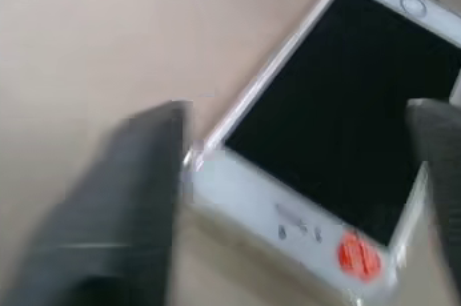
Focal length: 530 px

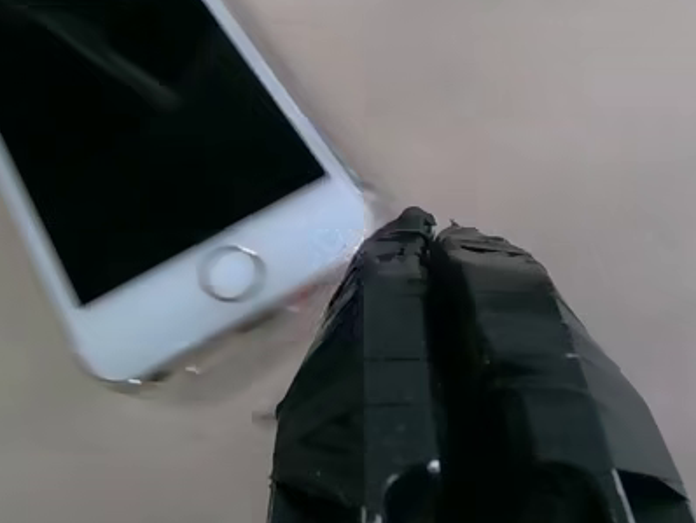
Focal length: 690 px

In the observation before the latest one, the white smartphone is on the right.
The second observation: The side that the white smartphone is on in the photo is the left.
